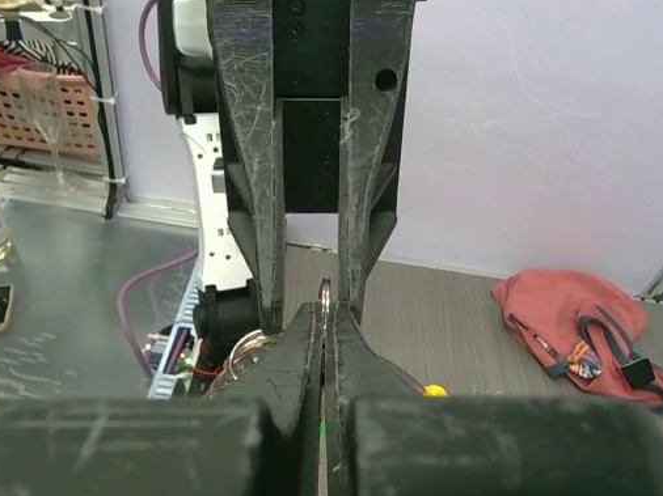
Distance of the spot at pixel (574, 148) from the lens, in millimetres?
800
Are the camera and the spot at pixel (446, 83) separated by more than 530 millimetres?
yes
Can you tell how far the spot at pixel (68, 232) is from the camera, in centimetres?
82.1
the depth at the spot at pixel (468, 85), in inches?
29.4
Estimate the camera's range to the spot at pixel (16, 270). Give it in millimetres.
745
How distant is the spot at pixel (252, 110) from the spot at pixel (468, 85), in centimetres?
65.2
